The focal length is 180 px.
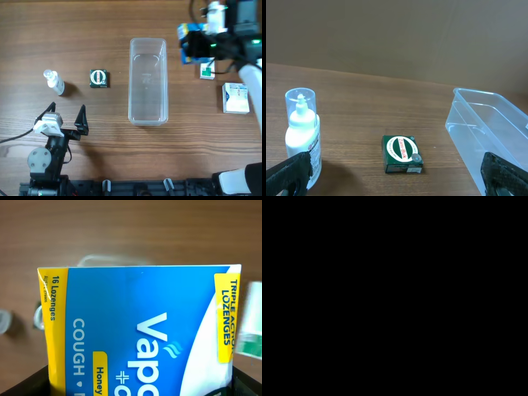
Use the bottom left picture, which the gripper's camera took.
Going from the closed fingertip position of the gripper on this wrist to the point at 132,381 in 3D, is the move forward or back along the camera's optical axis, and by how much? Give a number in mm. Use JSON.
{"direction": "back", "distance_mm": 28}

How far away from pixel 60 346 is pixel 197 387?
5.4 centimetres

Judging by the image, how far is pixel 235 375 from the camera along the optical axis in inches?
2.58

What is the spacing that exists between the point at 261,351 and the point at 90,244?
40.4cm

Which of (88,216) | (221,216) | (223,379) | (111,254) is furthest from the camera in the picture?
(88,216)

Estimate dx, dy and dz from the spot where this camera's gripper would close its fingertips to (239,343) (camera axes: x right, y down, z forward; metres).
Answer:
(0.170, 0.040, 0.181)

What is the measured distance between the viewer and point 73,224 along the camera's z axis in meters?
0.455

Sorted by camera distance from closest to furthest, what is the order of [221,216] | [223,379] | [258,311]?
[223,379]
[258,311]
[221,216]

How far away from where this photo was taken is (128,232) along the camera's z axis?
0.401 meters

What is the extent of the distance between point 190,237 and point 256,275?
0.467 feet

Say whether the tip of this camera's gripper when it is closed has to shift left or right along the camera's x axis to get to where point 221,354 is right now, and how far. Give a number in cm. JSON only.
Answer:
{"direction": "right", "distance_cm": 2.7}

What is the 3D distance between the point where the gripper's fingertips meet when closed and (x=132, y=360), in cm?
3.1

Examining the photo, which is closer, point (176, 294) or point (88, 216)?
point (176, 294)

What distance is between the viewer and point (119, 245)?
0.402 meters

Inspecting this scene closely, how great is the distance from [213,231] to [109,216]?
0.238m

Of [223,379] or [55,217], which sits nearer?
[223,379]

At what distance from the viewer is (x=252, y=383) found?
5.9 centimetres

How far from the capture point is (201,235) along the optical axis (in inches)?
13.54

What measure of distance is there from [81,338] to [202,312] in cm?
4.7

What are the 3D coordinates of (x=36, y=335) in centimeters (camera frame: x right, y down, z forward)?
(-22.3, 8.8, 43.5)

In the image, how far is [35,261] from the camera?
1.561ft

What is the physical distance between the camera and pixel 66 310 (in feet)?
0.228

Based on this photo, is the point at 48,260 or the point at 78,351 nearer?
the point at 78,351

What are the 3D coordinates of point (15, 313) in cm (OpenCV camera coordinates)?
(-29.0, 3.8, 46.7)

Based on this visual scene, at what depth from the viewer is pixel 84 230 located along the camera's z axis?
0.441m

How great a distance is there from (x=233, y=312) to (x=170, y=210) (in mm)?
369

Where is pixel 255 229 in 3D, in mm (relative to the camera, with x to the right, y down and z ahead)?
(235, -130, 312)
